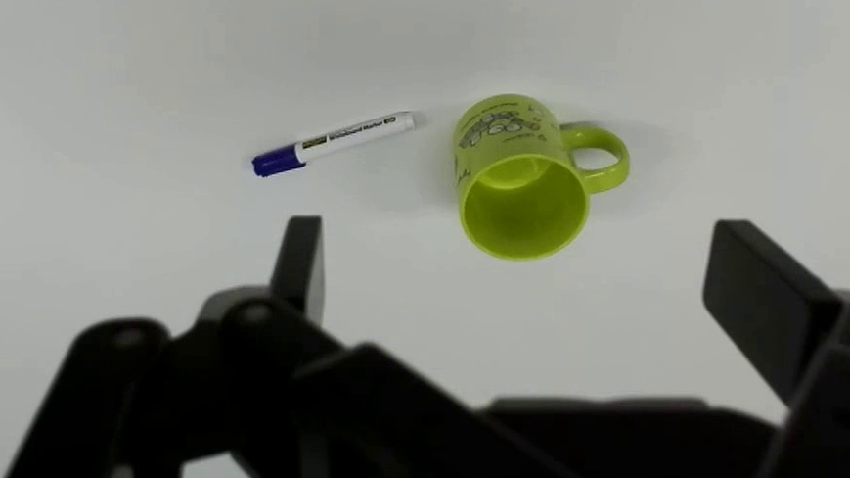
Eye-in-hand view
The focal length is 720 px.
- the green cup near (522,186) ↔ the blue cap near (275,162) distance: 19 centimeters
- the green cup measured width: 10 centimeters
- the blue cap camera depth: 56 centimeters
